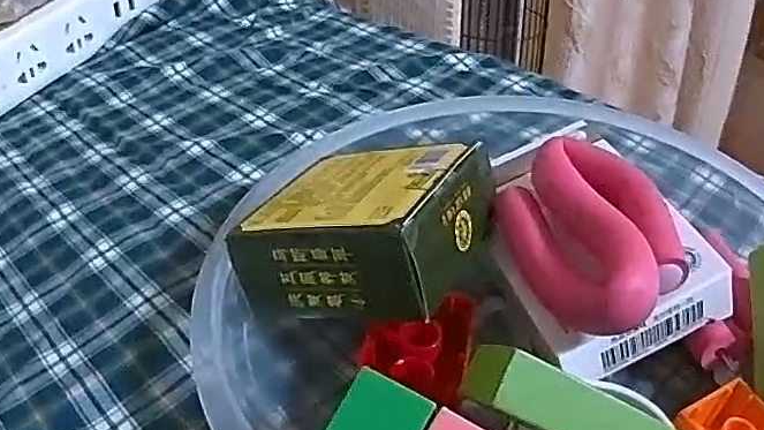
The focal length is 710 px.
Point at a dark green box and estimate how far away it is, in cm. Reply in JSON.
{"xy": [375, 235], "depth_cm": 19.0}
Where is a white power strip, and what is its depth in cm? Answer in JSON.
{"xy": [23, 58], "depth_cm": 38.8}
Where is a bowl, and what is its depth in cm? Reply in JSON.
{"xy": [266, 376], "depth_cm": 23.0}
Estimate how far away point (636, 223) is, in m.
0.197
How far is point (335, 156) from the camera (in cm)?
25.5
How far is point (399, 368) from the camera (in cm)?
20.4
